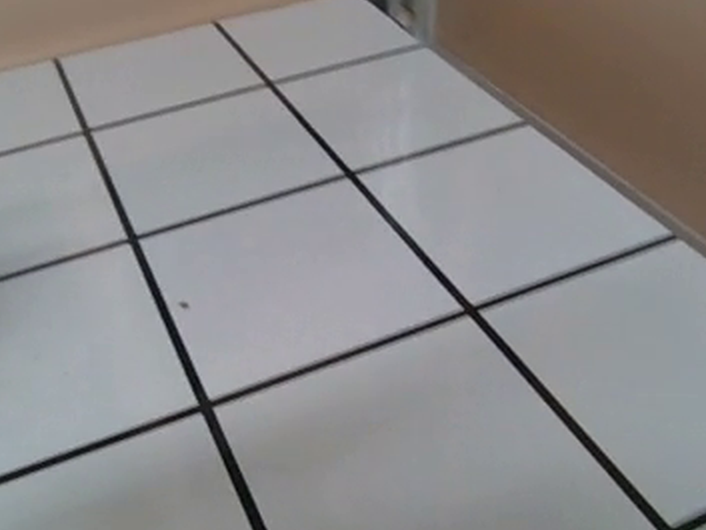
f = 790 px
Which of the surface at (21, 159) and the surface at (237, 465) is at the front, depth-wise? -> The surface at (237, 465).
Which of the surface at (637, 363) and the surface at (89, 517) is at the front, depth-wise? -> The surface at (89, 517).
Which of the surface at (143, 103) and the surface at (265, 379) is at the front, depth-wise? -> The surface at (265, 379).
What's the camera's distance to the surface at (377, 185)? -> Roughly 34.9 cm.
I'd like to know the distance between the surface at (377, 185) and the surface at (637, 363). -> Roughly 13.6 cm.
